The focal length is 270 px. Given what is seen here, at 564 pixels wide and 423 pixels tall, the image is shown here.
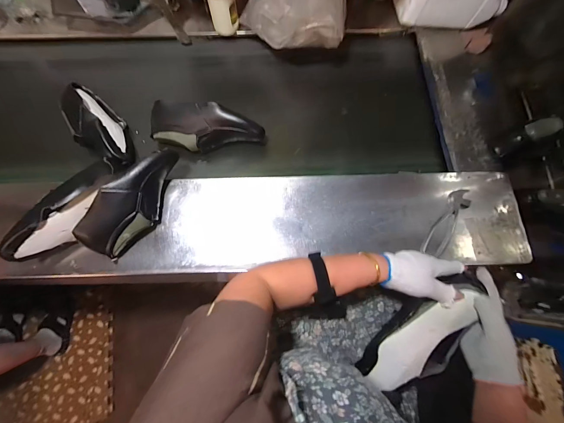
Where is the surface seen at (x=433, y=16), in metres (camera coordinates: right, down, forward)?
(0.430, -0.555, 0.754)

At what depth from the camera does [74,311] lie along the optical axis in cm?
127.7

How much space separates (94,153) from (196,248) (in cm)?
37.9

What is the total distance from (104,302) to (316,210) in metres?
1.264

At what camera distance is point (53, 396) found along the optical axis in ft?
3.855

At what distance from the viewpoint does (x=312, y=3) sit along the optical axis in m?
0.606

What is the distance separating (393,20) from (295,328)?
951 millimetres

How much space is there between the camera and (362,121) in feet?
2.455

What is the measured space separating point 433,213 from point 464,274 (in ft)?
0.733

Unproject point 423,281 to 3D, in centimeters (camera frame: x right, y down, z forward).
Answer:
(22.1, 11.0, 41.5)

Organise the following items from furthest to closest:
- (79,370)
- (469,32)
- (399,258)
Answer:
1. (79,370)
2. (469,32)
3. (399,258)

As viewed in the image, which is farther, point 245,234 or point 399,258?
point 245,234

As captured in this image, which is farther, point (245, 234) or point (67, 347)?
point (67, 347)

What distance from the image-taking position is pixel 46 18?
80.7 cm

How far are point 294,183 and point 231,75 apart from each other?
422 millimetres

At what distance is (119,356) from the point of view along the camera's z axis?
1256mm

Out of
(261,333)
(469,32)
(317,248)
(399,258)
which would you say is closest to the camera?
(261,333)

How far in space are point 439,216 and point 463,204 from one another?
6.5 centimetres

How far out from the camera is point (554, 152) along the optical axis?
79.7 centimetres

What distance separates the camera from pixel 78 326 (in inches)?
49.46

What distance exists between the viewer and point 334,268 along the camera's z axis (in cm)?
42.0

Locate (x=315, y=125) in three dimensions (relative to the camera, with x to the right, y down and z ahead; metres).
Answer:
(0.100, -0.260, 0.798)

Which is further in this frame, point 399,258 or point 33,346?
point 33,346
